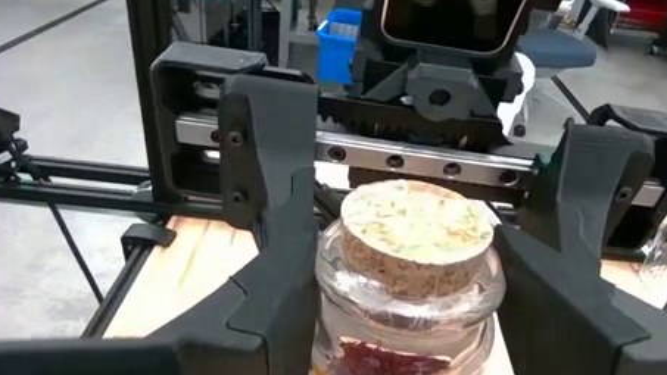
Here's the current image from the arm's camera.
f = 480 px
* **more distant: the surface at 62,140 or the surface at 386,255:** The surface at 62,140
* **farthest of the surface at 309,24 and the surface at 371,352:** The surface at 309,24
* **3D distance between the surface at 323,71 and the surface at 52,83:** 162 cm
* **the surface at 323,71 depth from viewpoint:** 209 cm
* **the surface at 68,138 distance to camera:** 222 cm
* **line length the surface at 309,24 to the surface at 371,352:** 287 cm
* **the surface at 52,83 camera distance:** 268 cm
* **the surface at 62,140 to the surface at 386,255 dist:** 247 cm
